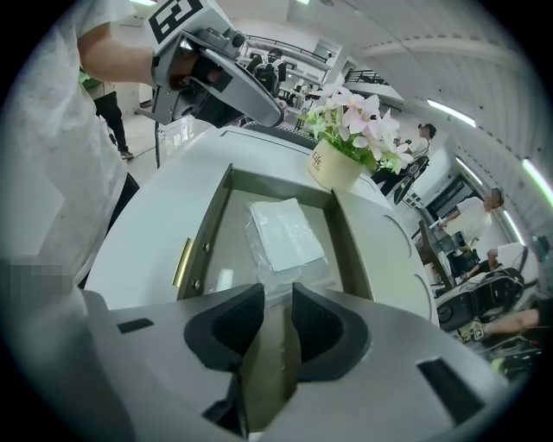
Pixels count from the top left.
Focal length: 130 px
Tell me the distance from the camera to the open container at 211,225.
~4.8 inches
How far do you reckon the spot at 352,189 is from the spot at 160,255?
~15.2 inches
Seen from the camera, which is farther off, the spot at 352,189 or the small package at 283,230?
the spot at 352,189
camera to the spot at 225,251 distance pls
~4.8 inches
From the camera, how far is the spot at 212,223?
~5.0 inches
